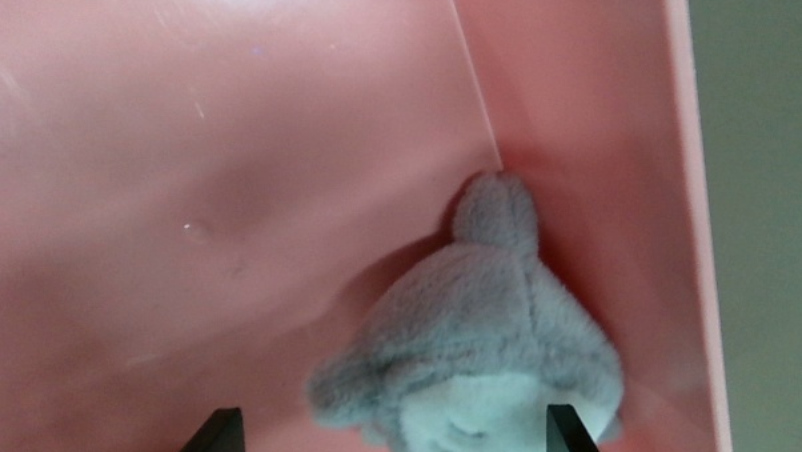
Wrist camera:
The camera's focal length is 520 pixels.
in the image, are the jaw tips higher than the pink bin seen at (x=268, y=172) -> no
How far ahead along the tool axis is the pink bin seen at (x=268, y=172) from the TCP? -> 0.021 m
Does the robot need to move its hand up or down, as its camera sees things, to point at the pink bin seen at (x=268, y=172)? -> up
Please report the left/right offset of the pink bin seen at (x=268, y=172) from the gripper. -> 0.044 m left
